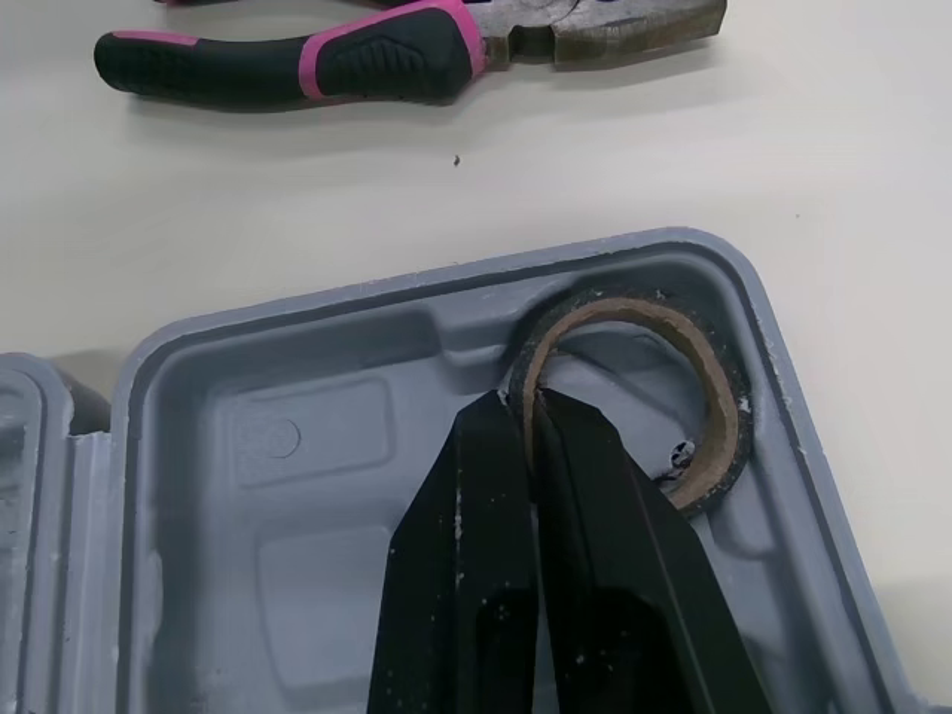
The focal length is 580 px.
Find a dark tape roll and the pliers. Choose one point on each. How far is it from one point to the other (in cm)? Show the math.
Dark tape roll: pixel (722, 454), depth: about 9.4 cm
Pliers: pixel (418, 51), depth: about 13.1 cm
Difference in the image plane: about 10.0 cm
Depth difference = 13.1 - 9.4 = 3.7 cm
Total distance = sqrt(difference in the image plane^2 + depth difference^2) = sqrt(10.0^2 + 3.7^2) = 10.7 cm
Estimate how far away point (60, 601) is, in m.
0.096
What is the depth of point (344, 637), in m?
0.097
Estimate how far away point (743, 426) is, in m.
0.094
